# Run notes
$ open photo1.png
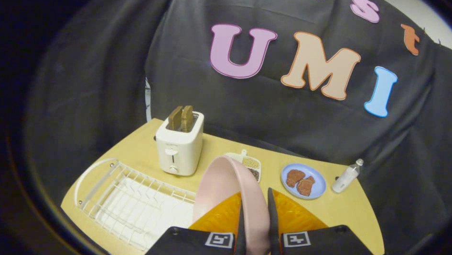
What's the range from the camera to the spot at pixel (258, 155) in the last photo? 26.4 inches.
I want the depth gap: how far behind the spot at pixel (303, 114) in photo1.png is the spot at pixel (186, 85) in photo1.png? 4.5 inches.
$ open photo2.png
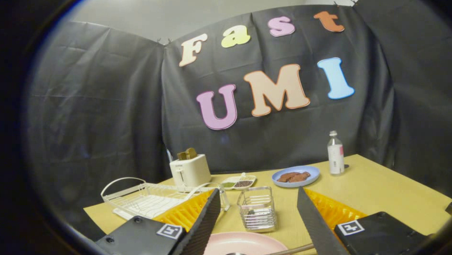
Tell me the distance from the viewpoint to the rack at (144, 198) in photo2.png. 21.6 inches.
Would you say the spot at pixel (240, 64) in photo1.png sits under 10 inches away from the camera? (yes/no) No.
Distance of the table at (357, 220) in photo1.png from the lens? 12.7 inches.
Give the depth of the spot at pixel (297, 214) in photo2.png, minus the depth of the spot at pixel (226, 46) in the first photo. -14.9 inches.
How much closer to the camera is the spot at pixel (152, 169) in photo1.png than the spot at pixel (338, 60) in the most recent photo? 7.2 inches.
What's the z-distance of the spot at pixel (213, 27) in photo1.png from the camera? 25.3 inches.
